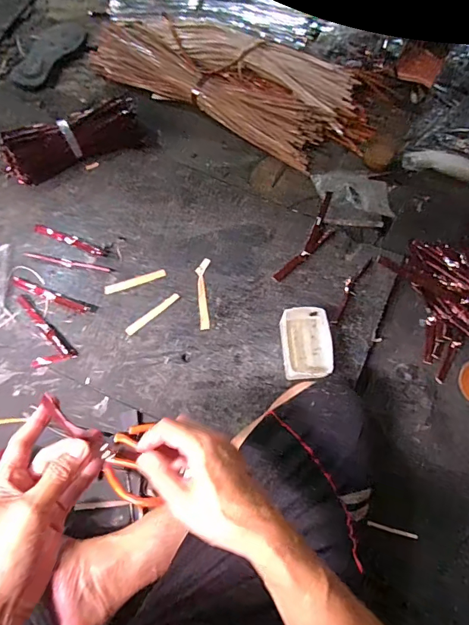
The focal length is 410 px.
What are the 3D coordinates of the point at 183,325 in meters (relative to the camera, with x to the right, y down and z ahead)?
(-0.081, 0.020, 0.641)

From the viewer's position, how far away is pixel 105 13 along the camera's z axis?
3.195 feet

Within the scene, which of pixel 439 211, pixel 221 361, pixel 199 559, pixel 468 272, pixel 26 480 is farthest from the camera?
pixel 439 211

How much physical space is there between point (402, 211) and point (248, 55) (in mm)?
453

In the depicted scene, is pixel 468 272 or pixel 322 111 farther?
pixel 322 111

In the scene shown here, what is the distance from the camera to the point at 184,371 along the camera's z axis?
2.019 ft

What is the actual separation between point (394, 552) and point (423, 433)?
18.0 cm

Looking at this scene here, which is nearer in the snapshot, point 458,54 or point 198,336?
point 198,336

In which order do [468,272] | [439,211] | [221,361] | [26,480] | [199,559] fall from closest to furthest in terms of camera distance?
[26,480]
[199,559]
[221,361]
[468,272]
[439,211]

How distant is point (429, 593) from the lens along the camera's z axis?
1.862ft

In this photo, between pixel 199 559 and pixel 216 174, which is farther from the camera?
pixel 216 174

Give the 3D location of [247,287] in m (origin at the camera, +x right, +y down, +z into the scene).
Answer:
(0.021, -0.042, 0.668)

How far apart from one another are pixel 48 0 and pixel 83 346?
3.010 ft

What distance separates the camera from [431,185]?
2.575ft

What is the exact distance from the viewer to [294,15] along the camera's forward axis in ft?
2.880

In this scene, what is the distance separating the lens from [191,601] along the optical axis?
1.395ft

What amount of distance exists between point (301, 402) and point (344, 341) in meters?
0.166

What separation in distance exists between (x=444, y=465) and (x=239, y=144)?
2.212ft

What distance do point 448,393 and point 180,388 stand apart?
41.8 cm

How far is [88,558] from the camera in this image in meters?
0.490

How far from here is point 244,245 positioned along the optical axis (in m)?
0.700

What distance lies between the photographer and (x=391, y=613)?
22.64 inches

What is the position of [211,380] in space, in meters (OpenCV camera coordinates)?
(-0.035, 0.102, 0.615)
